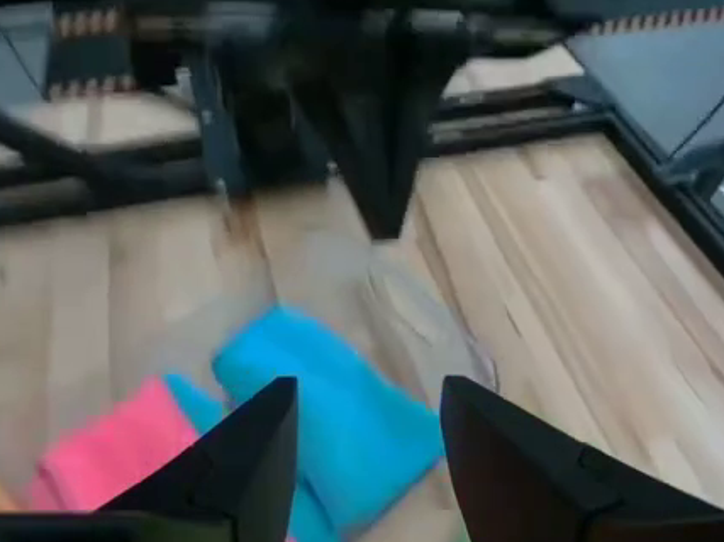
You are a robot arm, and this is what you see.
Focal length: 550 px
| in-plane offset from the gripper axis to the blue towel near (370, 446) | right 1.6 cm, down 14.3 cm |
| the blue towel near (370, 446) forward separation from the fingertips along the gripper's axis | 18.6 cm |
